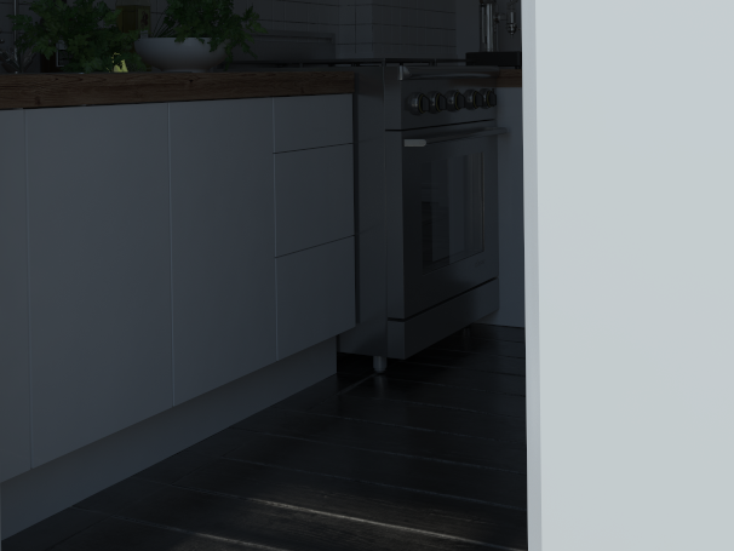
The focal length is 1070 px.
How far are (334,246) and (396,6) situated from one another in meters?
1.35

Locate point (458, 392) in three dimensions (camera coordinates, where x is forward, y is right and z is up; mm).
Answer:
(2985, 251, -313)

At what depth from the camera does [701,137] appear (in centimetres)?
41

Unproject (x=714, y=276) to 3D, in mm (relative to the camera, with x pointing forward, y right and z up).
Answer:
(416, 136, -1)

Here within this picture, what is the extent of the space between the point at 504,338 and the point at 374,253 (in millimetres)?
676

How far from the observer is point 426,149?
314 cm

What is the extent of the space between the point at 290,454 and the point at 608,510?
216 cm

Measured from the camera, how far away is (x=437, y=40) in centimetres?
430

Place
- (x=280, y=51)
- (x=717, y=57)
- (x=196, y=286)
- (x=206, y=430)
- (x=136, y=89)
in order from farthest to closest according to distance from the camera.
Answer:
(x=280, y=51), (x=206, y=430), (x=196, y=286), (x=136, y=89), (x=717, y=57)

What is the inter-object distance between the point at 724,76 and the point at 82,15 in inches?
82.3

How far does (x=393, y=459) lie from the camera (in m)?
2.52

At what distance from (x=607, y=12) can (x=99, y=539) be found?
6.39ft

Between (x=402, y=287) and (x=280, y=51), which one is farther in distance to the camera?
(x=280, y=51)

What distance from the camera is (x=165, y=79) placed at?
2.33 m

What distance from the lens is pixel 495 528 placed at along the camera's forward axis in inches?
84.2

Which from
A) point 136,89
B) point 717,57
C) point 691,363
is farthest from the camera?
point 136,89

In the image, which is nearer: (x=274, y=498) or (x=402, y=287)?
(x=274, y=498)

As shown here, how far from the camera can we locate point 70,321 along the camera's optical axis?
7.15 feet

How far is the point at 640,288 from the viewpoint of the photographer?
432mm

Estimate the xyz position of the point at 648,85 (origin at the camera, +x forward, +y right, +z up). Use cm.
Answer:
(41, 11, 7)

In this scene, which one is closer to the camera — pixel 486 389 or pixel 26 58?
pixel 26 58

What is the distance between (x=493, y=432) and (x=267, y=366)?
63 centimetres

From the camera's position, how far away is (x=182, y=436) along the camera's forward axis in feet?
8.63
